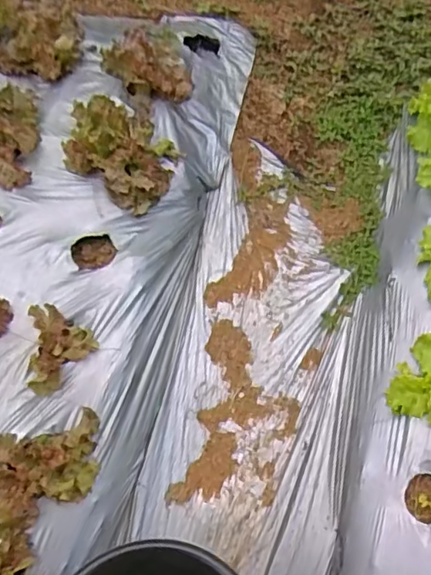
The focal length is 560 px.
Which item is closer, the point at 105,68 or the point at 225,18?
the point at 105,68

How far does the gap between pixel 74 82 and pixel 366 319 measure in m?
0.738

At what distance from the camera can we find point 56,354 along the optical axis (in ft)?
3.199

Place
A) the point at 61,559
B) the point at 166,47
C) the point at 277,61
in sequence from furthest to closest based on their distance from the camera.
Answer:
the point at 277,61
the point at 166,47
the point at 61,559

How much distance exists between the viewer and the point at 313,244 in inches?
47.40

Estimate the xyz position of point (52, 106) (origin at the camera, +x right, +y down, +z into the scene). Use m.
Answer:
(-0.310, -0.344, 1.138)

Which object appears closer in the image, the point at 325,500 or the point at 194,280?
the point at 325,500

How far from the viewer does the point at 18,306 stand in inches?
39.79

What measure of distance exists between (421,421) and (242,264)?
0.481 meters

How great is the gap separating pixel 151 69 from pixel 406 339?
0.727 m

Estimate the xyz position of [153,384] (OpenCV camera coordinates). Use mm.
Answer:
(-115, 184, 1062)

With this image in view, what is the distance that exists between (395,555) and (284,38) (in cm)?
113.1

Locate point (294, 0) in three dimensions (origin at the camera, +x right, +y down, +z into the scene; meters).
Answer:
(0.191, -0.682, 1.395)

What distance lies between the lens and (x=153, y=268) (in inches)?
42.51

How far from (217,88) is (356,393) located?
2.384 feet

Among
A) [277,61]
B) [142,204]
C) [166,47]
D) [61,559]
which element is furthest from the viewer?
[277,61]

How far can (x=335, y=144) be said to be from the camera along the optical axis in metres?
1.274

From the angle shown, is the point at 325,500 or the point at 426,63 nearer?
the point at 325,500

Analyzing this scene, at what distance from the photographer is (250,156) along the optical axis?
125.7cm

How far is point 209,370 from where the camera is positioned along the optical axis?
1.116 metres

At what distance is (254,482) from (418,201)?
642mm

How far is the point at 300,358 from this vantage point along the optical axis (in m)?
1.111

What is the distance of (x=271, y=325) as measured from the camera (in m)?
1.141
